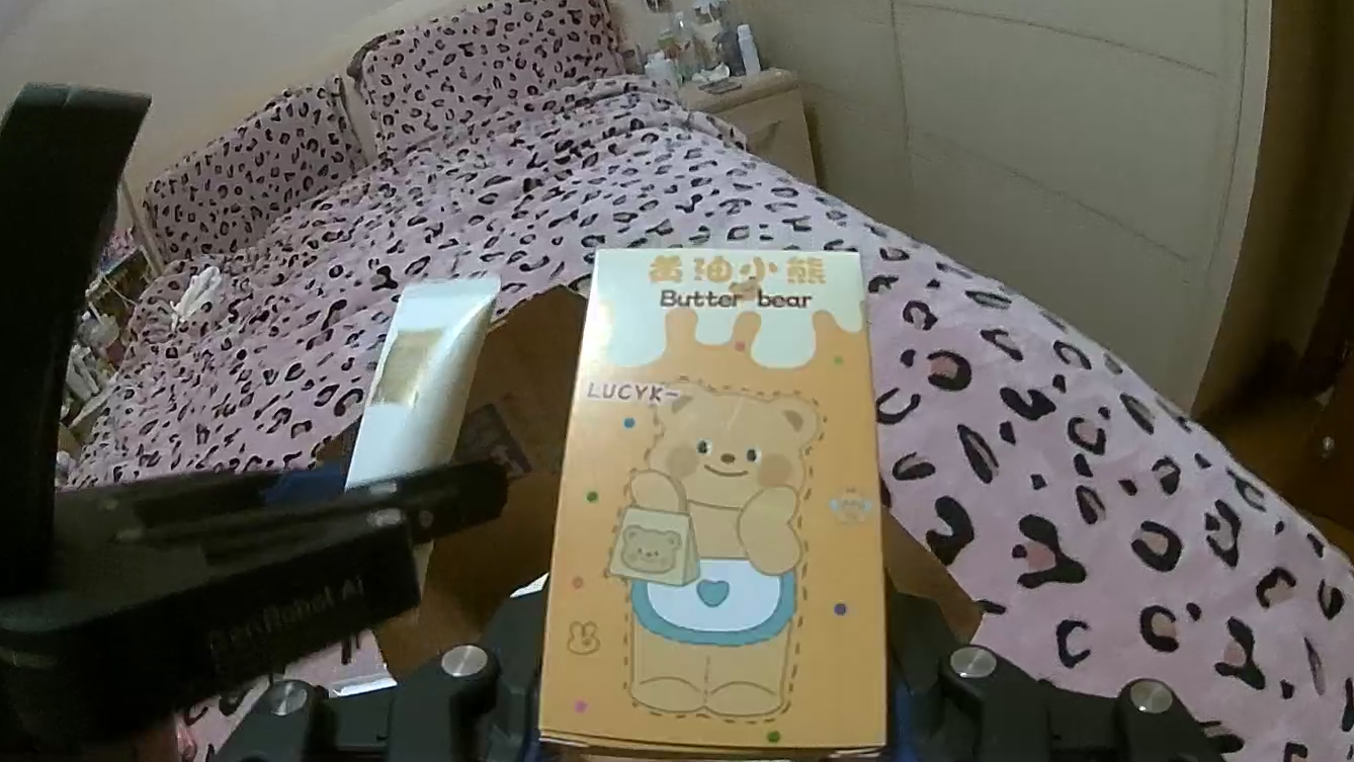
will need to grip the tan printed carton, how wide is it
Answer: 0.043m
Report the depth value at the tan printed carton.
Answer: 0.075m
